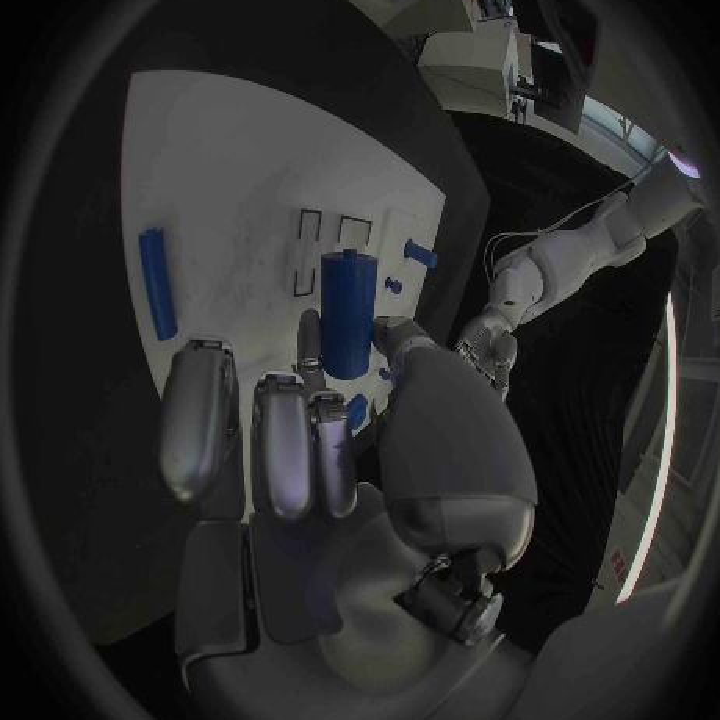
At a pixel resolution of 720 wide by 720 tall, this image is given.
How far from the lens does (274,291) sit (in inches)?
6.20

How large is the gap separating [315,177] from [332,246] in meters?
0.048

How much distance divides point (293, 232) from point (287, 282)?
33mm

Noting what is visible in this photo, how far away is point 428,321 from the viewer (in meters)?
0.456

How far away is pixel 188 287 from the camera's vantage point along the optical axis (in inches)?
4.10

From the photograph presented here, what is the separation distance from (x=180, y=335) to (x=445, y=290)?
50.0 centimetres

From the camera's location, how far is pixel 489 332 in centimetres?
33.0

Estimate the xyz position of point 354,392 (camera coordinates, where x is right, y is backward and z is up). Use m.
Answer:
(-0.008, -0.331, -0.040)

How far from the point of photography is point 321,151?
0.132 metres

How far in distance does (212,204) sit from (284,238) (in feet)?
0.191

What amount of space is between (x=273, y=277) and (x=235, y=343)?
0.051 metres

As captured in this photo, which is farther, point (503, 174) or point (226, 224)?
point (503, 174)

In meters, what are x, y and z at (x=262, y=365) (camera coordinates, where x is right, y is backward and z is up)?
(-0.087, -0.175, -0.004)

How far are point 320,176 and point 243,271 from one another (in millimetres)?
85

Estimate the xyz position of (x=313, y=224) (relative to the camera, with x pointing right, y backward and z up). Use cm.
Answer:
(-3.5, -14.7, 8.3)

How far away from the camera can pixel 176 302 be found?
0.101 metres

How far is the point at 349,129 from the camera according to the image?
139 millimetres

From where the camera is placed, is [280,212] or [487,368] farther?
[487,368]

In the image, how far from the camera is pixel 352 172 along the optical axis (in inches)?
6.35

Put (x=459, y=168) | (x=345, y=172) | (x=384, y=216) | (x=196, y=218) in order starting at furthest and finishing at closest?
(x=459, y=168)
(x=384, y=216)
(x=345, y=172)
(x=196, y=218)

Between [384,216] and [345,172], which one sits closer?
[345,172]

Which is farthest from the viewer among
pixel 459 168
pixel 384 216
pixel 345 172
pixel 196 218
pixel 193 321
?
pixel 459 168

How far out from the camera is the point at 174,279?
95 millimetres
